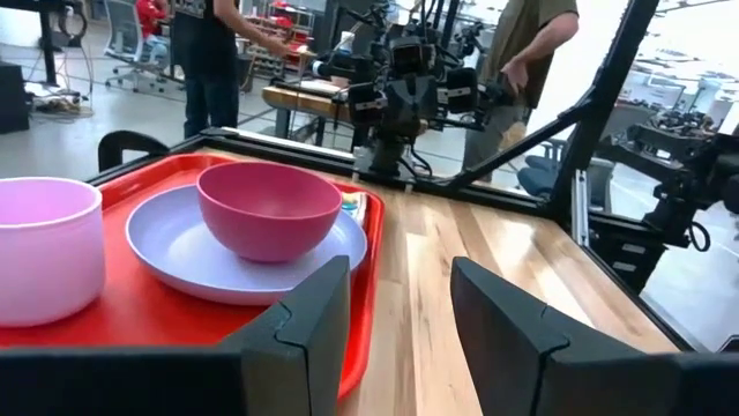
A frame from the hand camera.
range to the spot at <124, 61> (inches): 184.0
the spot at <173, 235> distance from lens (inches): 16.1
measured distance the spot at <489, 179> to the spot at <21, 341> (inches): 31.3
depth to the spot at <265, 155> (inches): 30.0
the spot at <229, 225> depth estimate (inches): 13.3
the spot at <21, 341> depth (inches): 10.2
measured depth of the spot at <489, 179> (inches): 33.3
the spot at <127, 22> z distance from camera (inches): 178.2
